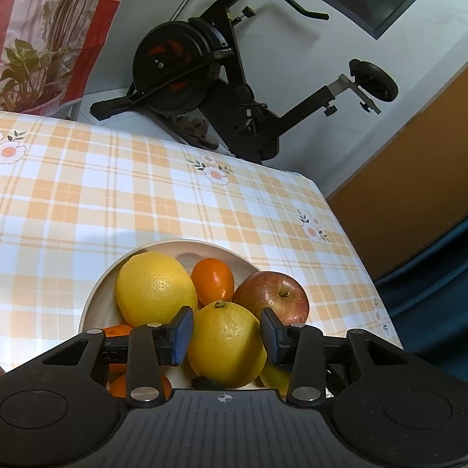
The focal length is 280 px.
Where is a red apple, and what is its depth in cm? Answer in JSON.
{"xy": [274, 290], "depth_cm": 20.8}
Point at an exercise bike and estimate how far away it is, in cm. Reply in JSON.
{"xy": [179, 60], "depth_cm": 96.3}
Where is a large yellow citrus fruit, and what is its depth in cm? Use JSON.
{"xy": [152, 285], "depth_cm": 16.3}
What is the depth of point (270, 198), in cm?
40.5
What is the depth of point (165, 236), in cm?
26.0
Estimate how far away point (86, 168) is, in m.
0.253
